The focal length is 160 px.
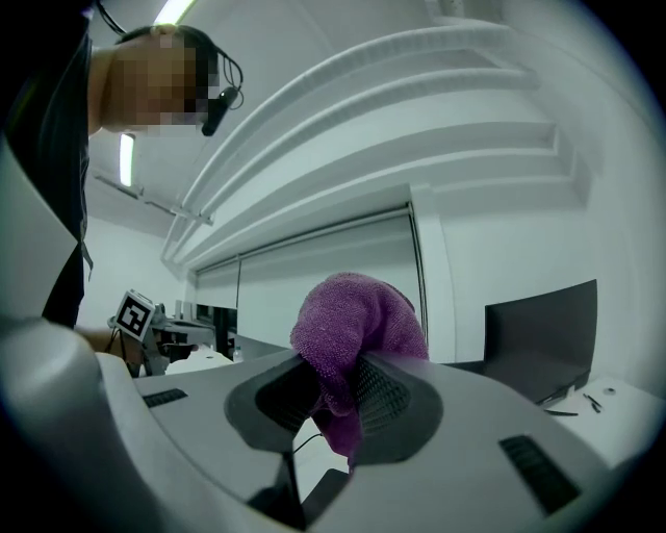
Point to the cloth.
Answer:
(356, 345)

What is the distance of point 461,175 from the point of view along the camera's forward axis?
1.872 ft

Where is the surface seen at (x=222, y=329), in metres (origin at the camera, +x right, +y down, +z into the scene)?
(-1.583, 0.890, 1.803)

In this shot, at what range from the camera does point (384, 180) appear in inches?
29.05

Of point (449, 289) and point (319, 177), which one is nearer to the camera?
point (449, 289)

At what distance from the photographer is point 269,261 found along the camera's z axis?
136.6 cm

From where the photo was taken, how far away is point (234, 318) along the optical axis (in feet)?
5.240

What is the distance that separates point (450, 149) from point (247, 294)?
1.936m

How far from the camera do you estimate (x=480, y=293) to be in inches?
18.75

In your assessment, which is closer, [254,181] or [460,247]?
[460,247]

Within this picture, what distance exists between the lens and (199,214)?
1.149 metres

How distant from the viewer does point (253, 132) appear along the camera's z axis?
0.558 m

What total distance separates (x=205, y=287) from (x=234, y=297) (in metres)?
1.076

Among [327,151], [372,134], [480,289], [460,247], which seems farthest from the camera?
[327,151]

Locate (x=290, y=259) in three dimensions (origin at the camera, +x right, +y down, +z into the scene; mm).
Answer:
(-368, -44, 1235)

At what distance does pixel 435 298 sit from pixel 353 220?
2.212 ft

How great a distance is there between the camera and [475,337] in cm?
45.1

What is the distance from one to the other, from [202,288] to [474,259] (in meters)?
3.271
